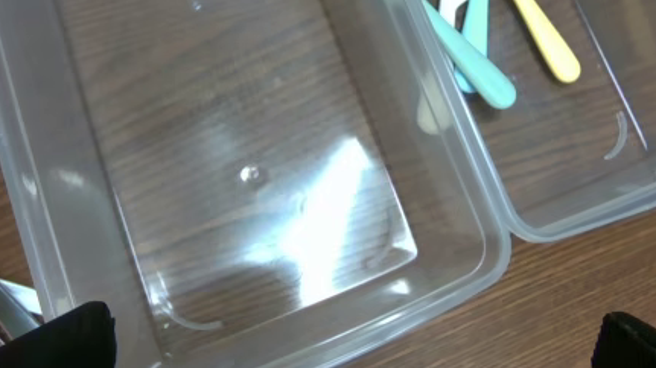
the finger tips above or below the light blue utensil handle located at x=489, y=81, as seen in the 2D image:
Below
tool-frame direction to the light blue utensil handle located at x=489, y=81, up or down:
Down
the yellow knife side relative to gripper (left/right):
Right
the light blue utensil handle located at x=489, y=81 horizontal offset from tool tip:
3.4 inches to the right
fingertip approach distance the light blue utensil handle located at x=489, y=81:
9.7 inches
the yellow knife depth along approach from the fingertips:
10.6 inches
